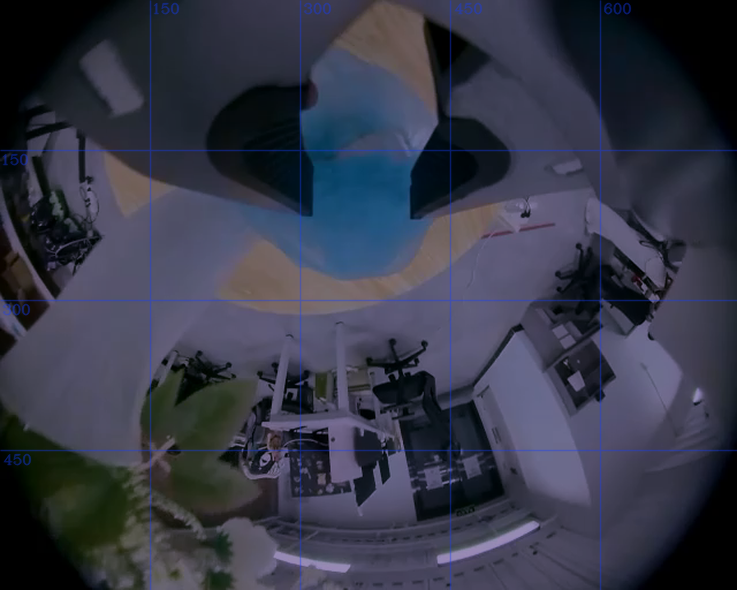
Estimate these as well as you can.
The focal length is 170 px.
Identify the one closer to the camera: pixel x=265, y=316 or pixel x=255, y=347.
pixel x=265, y=316

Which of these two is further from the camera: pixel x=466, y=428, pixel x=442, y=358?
pixel x=466, y=428

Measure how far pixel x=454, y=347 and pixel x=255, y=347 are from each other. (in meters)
2.25

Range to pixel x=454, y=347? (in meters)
1.97

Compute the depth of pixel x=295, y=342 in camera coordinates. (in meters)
1.55

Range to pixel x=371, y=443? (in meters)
1.14

